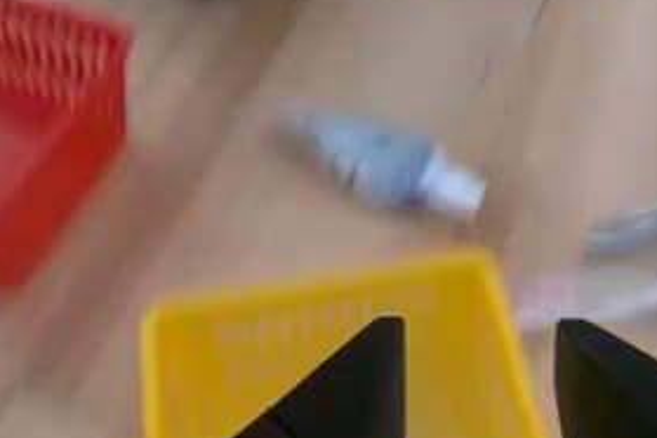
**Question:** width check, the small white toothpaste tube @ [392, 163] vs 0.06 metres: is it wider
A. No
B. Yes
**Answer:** A

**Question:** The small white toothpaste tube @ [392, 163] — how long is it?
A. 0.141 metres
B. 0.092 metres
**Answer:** B

